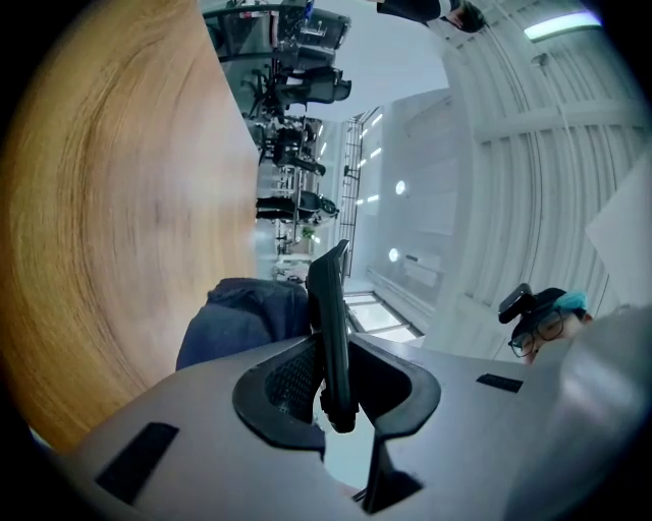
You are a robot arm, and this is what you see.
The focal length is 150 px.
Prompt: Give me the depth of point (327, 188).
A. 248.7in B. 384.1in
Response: A.

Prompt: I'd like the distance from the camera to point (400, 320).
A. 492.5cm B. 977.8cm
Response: A.

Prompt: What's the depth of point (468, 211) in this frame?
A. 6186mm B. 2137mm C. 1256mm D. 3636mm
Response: C.

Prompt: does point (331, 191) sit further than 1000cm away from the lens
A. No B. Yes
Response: A.

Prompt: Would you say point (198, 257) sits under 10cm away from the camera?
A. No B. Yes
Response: A.

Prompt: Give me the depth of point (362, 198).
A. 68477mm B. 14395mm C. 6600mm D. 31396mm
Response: C.

